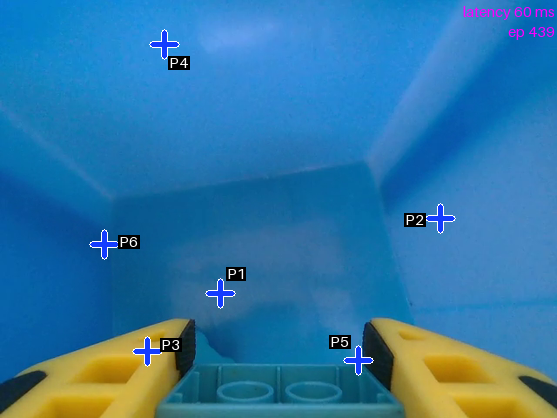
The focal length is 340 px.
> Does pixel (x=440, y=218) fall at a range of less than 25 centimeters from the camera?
yep
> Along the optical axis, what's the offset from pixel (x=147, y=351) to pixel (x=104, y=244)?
7.3 centimeters
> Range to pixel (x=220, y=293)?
14.6 centimeters
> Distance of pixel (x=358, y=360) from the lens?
13.9 centimeters
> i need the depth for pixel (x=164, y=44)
8.8 centimeters
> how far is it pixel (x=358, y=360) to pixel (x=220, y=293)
6.3 centimeters
